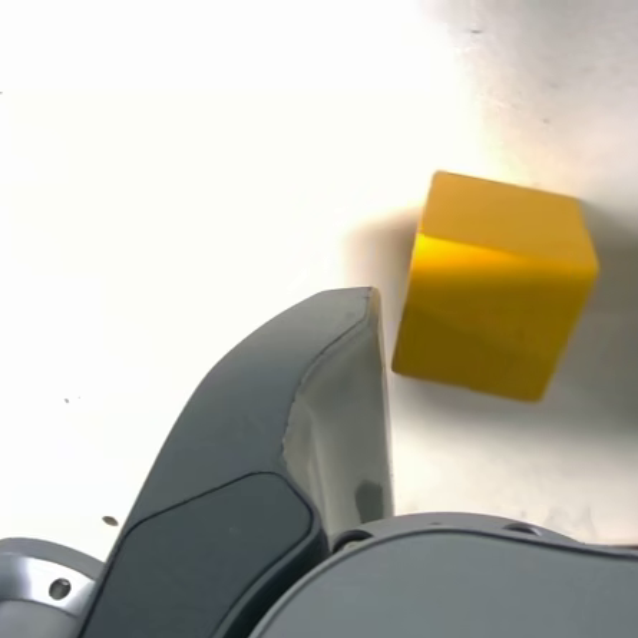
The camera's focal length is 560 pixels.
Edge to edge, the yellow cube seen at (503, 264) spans 39 millimeters.
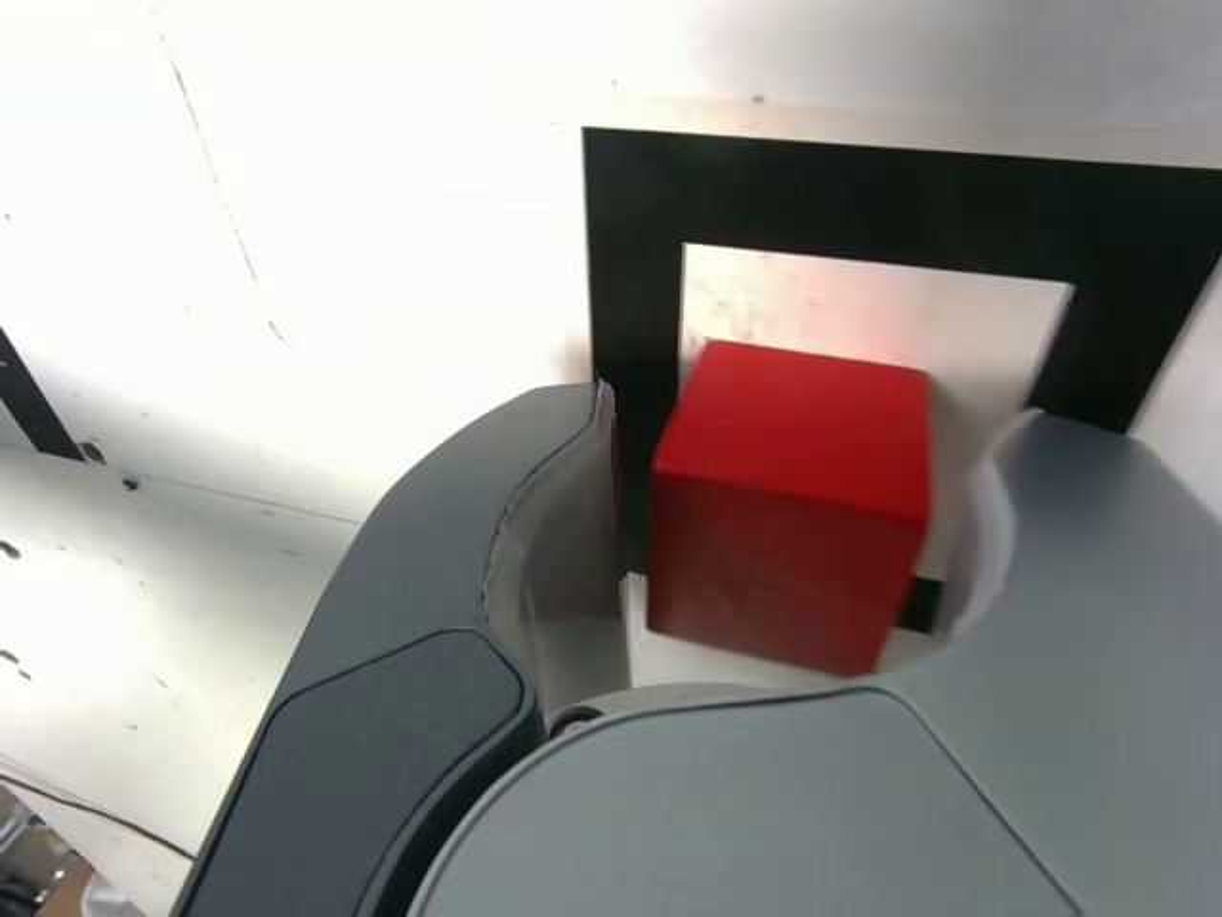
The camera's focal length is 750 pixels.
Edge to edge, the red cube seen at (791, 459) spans 39 millimeters.
